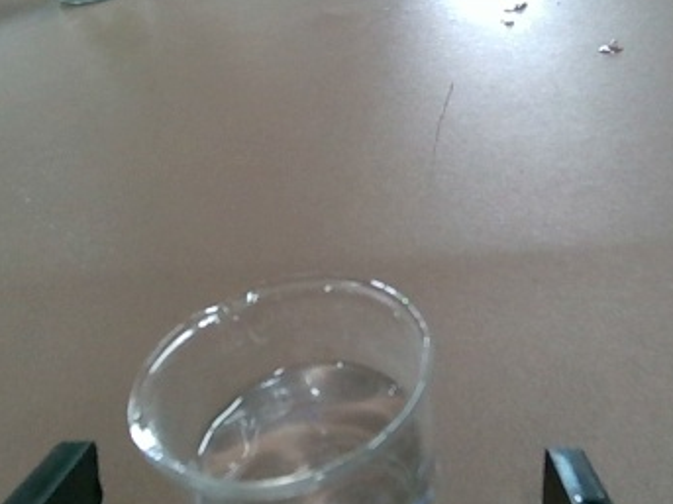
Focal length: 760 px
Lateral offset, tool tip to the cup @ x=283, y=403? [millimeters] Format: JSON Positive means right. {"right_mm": -12}
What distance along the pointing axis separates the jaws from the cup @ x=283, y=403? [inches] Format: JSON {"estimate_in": 1}
